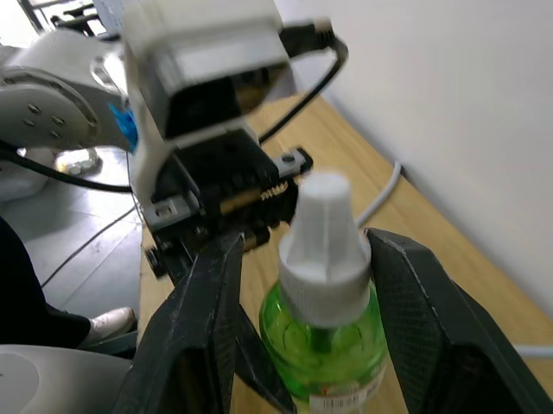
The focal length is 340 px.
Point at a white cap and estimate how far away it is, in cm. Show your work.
Position in the image: (323, 250)
Edges: (279, 249), (369, 249)
Apparent size = 369 - 279 = 90 px
Actual size ~ 2.5 cm
Depth = focal length * actual size / apparent size = 340 * 2.5 / 90 = 9.4 cm
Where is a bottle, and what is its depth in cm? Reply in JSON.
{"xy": [321, 329], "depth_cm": 10.1}
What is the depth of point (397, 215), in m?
0.298
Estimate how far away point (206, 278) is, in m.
0.072
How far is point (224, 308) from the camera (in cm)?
6.8
